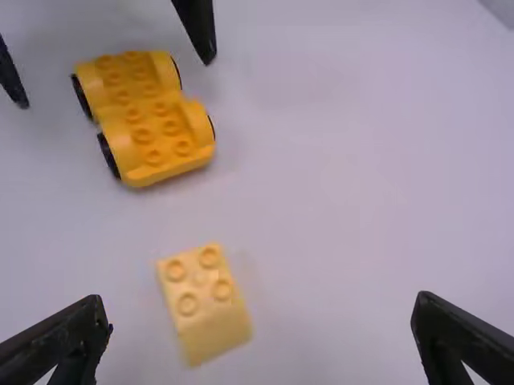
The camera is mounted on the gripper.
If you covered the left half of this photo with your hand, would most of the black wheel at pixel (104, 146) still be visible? No
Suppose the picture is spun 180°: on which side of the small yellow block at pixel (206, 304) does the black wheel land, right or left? Right
